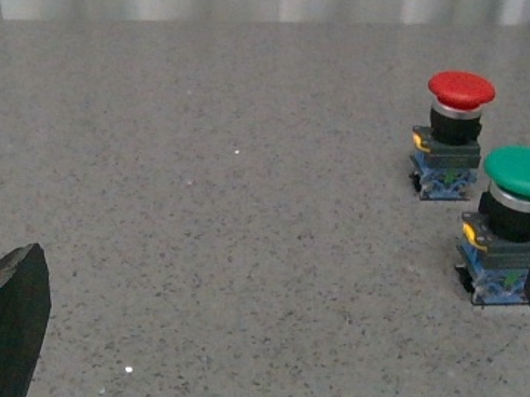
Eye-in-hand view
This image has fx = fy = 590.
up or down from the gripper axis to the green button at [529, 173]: down
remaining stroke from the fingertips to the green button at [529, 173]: 146 mm
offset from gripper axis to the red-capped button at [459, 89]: right: 129 mm / down: 80 mm
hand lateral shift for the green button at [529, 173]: right: 131 mm
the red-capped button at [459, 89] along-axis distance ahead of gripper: 234 mm
